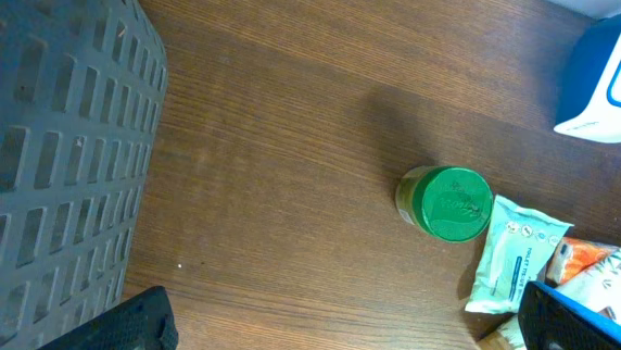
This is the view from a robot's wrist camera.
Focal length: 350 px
Input: Q: how far are the fingertips from the green packet near (527, 233)?
Output: It measures 0.340 meters.
Input: Based on this wrist cam shot, is the grey slatted basket near (83, 57) left of where the TCP is now? Answer yes or no.
Output: Yes.
Input: How far above or below the gripper's pointing line is the grey slatted basket near (83, 57) in the wrist camera image?
Output: Jog 0.050 meters up.
Input: What direction, left or right, puts the gripper in line with the green-lidded tub near (442, 194)?
Output: Right, I think.
